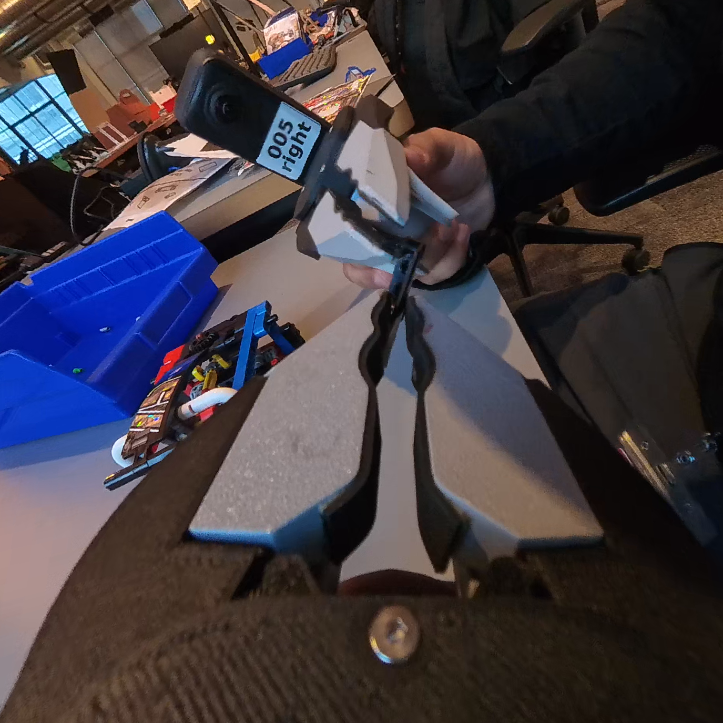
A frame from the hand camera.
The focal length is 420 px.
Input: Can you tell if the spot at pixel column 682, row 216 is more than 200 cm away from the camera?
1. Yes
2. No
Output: 2
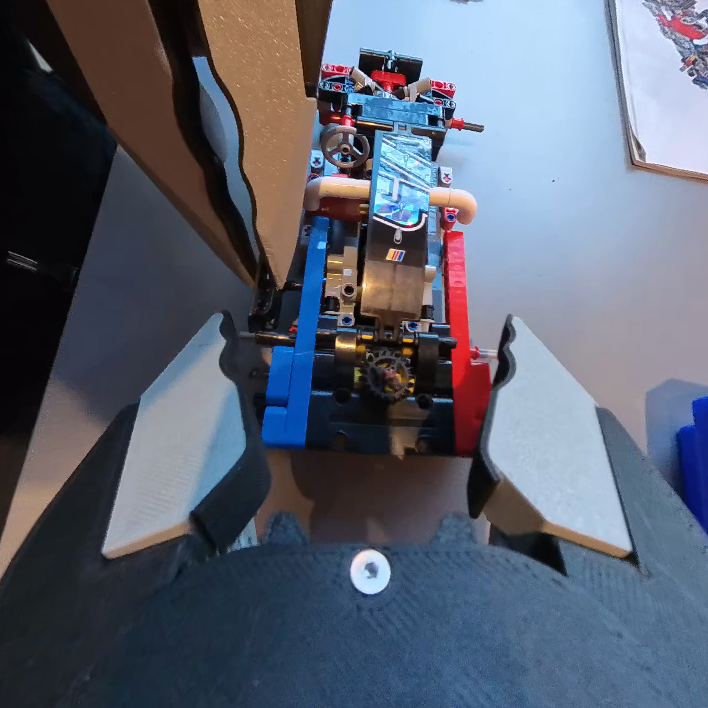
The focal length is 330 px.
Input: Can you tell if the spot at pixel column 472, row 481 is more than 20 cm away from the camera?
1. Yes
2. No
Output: 2
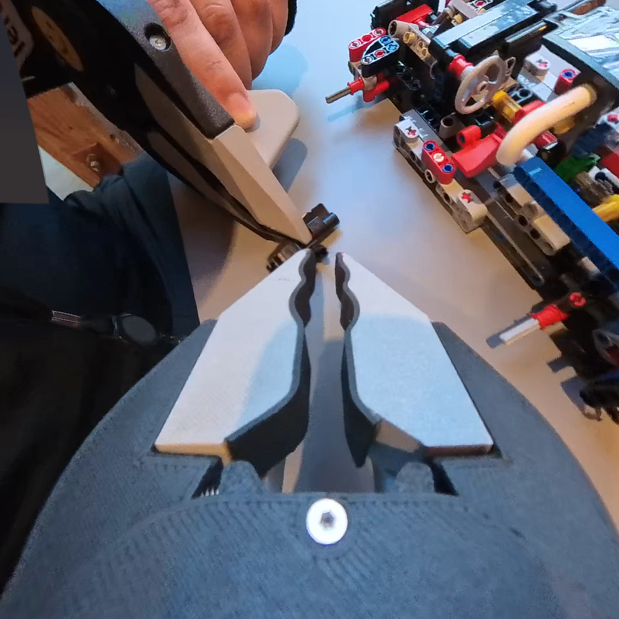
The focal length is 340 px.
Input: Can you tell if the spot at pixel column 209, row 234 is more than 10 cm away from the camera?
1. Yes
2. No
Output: 1
